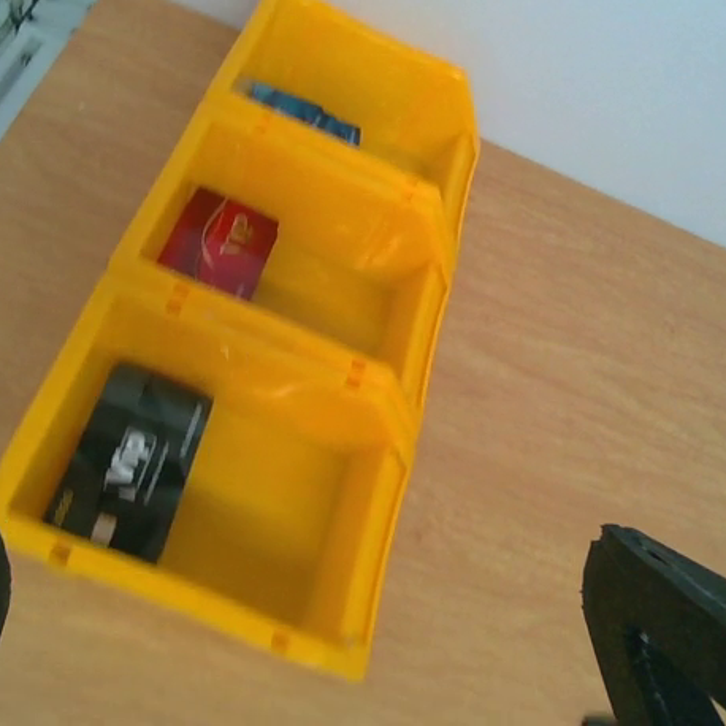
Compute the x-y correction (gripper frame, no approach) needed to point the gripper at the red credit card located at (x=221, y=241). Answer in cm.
Move 4.6 centimeters left and 3.4 centimeters down.

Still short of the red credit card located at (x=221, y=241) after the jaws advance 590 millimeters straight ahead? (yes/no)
No

